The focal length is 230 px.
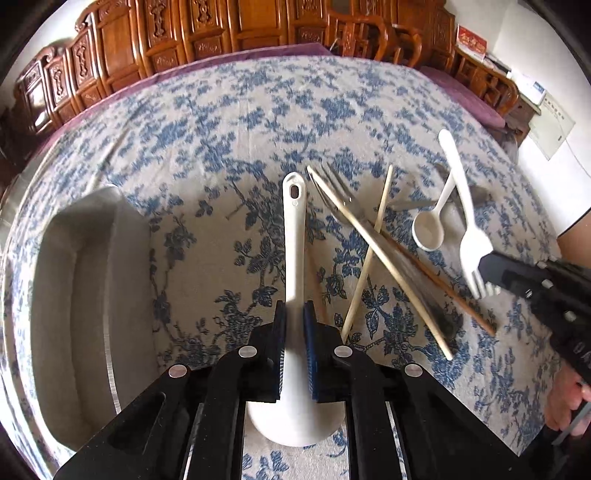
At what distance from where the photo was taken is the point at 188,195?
7.62 inches

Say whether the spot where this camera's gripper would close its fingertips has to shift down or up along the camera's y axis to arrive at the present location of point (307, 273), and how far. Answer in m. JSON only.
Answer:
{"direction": "up", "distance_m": 0.019}

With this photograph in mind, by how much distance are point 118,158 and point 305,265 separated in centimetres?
29.8

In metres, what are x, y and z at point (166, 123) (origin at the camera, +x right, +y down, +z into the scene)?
(-0.188, -0.187, 0.255)

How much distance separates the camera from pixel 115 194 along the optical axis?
0.446 ft

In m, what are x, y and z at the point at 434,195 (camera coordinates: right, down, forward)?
(0.148, -0.059, 0.203)

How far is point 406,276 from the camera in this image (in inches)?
6.40

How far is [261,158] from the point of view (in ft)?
0.70

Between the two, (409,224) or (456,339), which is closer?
(456,339)

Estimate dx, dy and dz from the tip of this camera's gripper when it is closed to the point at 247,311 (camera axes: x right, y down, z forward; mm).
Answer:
(-33, 7, 21)

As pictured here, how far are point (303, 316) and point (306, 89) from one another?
337 mm

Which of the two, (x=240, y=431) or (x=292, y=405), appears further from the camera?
(x=292, y=405)

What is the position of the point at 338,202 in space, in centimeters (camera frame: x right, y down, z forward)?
(3.4, -3.8, 17.4)

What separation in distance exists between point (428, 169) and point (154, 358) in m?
0.32

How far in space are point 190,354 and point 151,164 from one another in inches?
8.45

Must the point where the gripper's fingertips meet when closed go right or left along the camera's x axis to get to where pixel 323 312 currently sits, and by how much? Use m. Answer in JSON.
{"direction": "right", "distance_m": 0.019}

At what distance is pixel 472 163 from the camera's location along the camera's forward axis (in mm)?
238

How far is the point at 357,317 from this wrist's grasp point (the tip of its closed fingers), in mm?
49

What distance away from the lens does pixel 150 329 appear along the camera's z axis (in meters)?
0.14

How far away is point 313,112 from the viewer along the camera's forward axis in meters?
0.26

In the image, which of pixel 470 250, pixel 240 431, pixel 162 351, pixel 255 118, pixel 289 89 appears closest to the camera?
pixel 240 431

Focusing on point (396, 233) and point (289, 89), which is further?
point (289, 89)

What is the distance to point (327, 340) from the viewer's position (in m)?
0.09

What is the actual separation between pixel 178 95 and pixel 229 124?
0.19 metres

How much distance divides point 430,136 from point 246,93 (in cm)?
28.4

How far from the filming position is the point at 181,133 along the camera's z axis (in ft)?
0.78

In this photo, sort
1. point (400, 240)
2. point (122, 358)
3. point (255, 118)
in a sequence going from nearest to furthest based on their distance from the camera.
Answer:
1. point (122, 358)
2. point (400, 240)
3. point (255, 118)
